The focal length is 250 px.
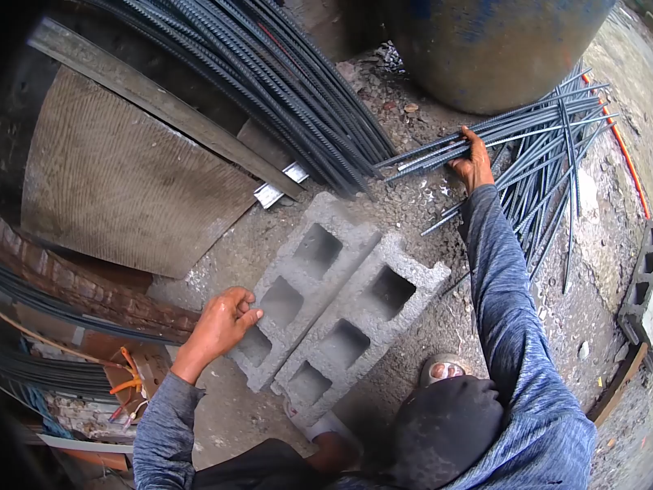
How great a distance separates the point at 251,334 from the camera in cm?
50.2

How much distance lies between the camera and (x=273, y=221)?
0.63 m

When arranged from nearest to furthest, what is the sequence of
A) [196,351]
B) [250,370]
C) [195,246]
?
[196,351]
[250,370]
[195,246]

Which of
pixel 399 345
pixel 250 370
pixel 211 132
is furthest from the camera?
pixel 399 345

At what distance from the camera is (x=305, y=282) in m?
0.41

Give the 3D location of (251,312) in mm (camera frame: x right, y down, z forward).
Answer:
(-128, 112, 402)

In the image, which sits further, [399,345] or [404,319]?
[399,345]

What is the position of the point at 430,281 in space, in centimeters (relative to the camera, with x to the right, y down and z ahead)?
(15.6, 5.5, 35.2)

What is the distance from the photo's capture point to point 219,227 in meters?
0.62

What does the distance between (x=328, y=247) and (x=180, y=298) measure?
0.54 metres

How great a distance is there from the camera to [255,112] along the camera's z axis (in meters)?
0.35

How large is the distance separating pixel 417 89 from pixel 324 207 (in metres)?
0.43

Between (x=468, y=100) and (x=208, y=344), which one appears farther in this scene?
(x=468, y=100)

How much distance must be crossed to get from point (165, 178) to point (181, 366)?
360 mm

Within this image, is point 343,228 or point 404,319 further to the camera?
point 343,228

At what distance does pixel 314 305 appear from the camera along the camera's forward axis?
0.40 meters

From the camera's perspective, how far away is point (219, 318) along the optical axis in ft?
1.10

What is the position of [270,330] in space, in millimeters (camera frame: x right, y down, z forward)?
(-102, 150, 421)

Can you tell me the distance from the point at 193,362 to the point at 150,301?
243 millimetres

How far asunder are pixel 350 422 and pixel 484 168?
2.238 ft

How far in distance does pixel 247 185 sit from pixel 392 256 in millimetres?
374

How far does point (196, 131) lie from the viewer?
328 mm

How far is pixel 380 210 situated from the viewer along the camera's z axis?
57.4 cm
